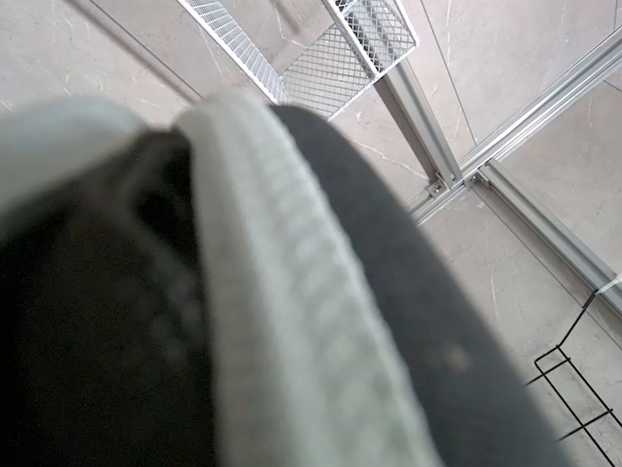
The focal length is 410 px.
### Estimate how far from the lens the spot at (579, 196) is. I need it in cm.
Relative to the camera, the spot at (579, 196) sits at a depth of 70.9cm.

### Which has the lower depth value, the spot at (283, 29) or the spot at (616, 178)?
Of the spot at (616, 178) and the spot at (283, 29), the one nearer the lens is the spot at (283, 29).

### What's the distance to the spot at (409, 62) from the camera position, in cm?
The depth of the spot at (409, 62) is 54.9cm.

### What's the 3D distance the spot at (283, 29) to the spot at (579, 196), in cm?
The distance of the spot at (283, 29) from the spot at (579, 196) is about 53.8cm.

